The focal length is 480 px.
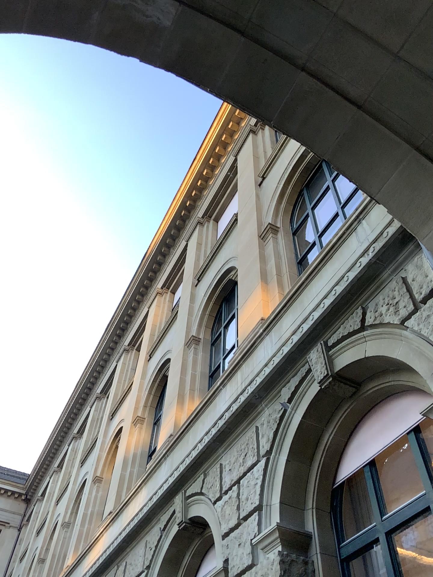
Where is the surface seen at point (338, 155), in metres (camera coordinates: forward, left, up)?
(2.94, -0.75, 0.78)

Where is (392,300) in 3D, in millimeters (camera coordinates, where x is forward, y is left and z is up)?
(4262, -1568, -148)

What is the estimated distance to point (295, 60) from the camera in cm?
282

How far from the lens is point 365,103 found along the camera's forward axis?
281cm

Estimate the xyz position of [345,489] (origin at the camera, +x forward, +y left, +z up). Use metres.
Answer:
(4.81, -1.30, -2.06)

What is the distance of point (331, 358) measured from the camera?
4816 mm

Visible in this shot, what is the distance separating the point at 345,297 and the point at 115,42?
339cm

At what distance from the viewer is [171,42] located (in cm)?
259

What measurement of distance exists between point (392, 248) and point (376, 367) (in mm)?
1110

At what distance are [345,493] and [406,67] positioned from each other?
12.9 ft

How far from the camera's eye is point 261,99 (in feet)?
9.59

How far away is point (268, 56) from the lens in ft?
9.18

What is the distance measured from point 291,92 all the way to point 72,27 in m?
1.29

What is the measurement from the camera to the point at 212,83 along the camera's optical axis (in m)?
2.84

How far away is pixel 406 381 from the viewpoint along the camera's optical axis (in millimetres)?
4242

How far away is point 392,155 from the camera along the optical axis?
2.77m

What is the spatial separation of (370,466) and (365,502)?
32 cm
